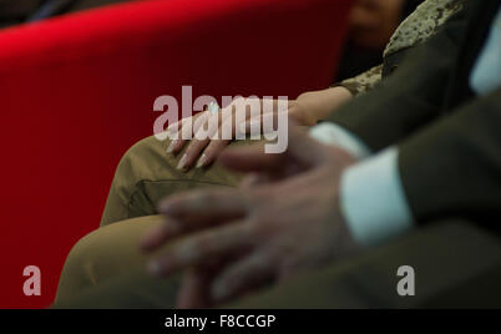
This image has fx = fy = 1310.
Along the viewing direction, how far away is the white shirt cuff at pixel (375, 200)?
Roughly 1.18 m from the viewpoint.
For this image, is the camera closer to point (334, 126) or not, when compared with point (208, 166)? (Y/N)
Y.
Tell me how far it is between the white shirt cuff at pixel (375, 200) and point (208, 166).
They're about 0.41 m apart.
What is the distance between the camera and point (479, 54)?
Roughly 1.31 m.
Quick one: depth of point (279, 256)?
I'd estimate 1.17 m.
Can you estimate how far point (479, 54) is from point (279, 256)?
Roughly 0.31 m in a straight line.
